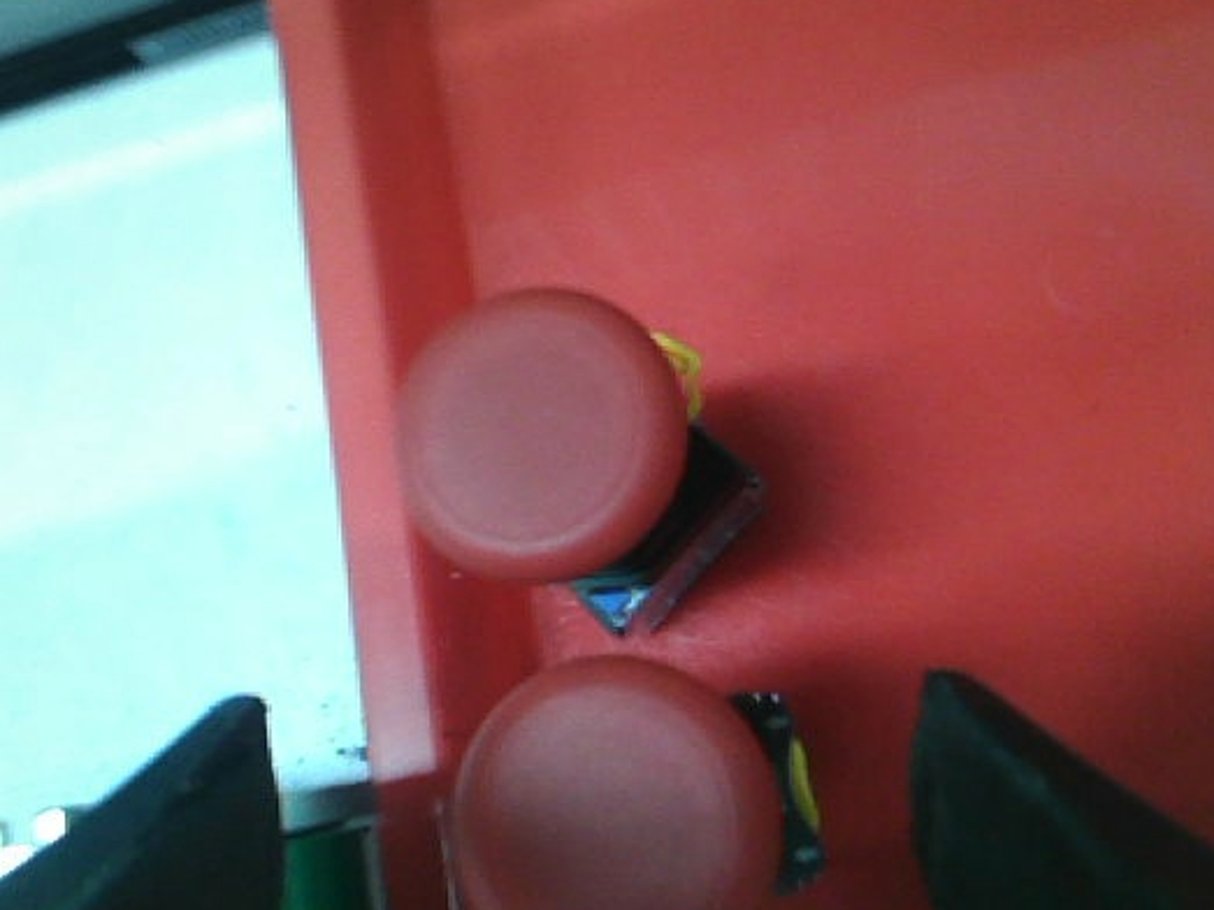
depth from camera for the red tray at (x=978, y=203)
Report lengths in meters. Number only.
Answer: 0.217
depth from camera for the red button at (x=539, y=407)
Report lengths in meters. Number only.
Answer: 0.143
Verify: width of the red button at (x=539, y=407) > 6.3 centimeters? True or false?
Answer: False.
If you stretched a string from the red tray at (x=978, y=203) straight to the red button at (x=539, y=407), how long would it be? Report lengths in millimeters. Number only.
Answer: 117
